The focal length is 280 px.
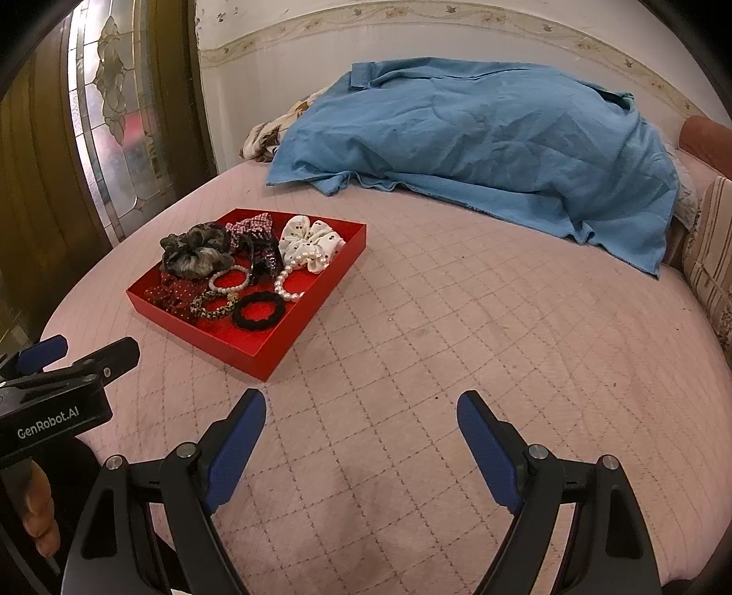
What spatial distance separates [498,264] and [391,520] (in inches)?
13.25

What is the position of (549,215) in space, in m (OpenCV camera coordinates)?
(0.386, -0.206, 0.454)

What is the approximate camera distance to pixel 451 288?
31.7 centimetres

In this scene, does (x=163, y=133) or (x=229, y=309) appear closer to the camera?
(x=229, y=309)

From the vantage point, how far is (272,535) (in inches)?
5.28

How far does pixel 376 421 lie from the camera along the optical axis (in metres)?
0.200

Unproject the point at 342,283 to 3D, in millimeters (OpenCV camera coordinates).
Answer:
(-21, -38, 324)

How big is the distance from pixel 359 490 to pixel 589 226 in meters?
0.646

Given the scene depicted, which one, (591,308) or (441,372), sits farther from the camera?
(591,308)

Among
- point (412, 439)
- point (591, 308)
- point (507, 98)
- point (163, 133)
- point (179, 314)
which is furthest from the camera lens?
point (163, 133)

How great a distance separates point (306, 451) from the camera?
0.593 feet

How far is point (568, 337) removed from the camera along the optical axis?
25.6 cm

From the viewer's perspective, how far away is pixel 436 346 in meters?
0.255

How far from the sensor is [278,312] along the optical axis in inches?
10.71

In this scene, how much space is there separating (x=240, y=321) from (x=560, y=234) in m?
0.550

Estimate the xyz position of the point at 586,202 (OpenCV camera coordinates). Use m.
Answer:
(0.465, -0.236, 0.406)

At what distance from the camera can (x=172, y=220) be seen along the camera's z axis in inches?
20.39

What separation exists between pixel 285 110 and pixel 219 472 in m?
1.168

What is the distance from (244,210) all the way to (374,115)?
0.397 m

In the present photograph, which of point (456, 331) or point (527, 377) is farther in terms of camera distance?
point (456, 331)

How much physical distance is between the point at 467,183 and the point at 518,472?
0.568 metres

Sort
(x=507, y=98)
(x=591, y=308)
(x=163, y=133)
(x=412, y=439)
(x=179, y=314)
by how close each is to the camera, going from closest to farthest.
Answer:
(x=412, y=439), (x=179, y=314), (x=591, y=308), (x=507, y=98), (x=163, y=133)

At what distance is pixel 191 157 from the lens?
34.80 inches
